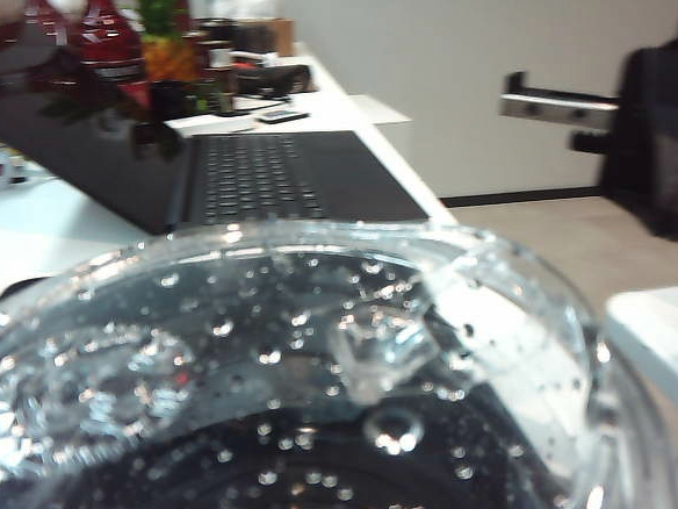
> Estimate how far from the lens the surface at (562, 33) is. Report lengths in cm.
The depth is 205.2cm.
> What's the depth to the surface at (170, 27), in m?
Somewhere near 0.765m.
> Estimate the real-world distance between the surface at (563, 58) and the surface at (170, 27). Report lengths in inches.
About 71.4in, straight-line.
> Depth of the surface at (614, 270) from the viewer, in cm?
197.5cm.
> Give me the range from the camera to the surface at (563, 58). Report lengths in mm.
Roughly 2104mm.
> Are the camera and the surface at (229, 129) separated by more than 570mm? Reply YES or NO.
YES.
